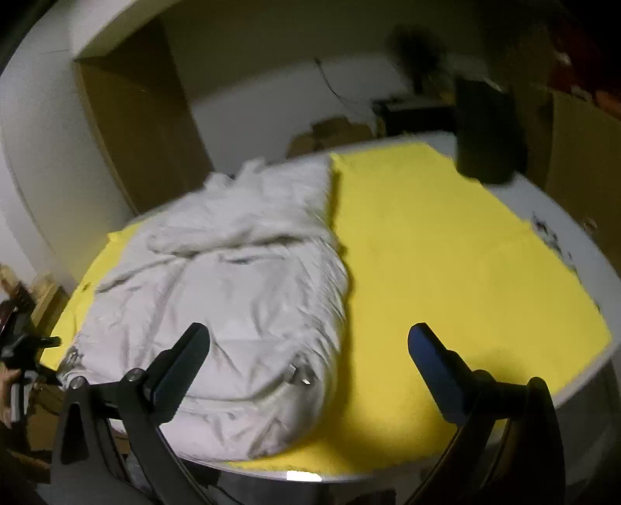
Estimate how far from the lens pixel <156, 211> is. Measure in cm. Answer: The camera is separated from pixel <156, 211> by 82 centimeters.
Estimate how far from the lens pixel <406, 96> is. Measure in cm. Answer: The camera is separated from pixel <406, 96> by 131 centimeters.
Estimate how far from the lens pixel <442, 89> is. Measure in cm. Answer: The camera is separated from pixel <442, 89> by 133 centimeters.
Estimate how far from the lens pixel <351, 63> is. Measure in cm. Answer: The camera is separated from pixel <351, 63> by 135 centimeters.
